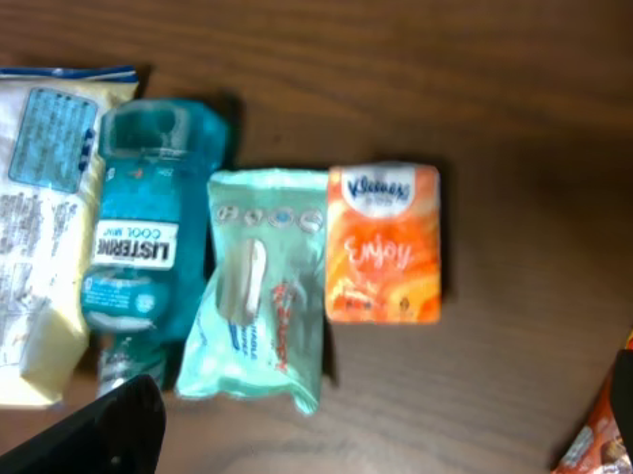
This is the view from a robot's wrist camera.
Operator: Judging by the image, how wide do you think the tissue pack is?
(A) 7.7 centimeters (B) 5.3 centimeters
Robot: (B)
Operator: Tell me how long the tissue pack is, end to end.
(A) 11.9 centimeters (B) 18.7 centimeters (C) 7.6 centimeters (D) 4.8 centimeters
Robot: (C)
Operator: Please report the distance between the lens and the tissue pack.
(A) 38.5 centimeters (B) 20.4 centimeters
Robot: (B)
